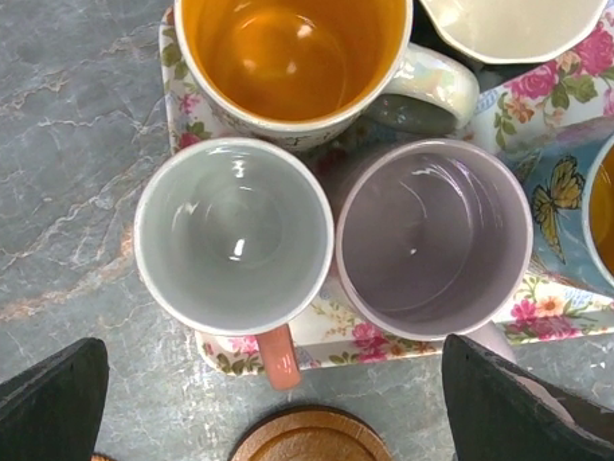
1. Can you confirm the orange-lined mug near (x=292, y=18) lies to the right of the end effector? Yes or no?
yes
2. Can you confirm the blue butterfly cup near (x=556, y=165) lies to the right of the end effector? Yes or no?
yes
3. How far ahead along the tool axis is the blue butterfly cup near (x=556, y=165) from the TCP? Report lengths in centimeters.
about 12.3 centimeters
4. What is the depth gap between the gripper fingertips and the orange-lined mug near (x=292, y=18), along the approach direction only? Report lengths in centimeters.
about 22.5 centimeters
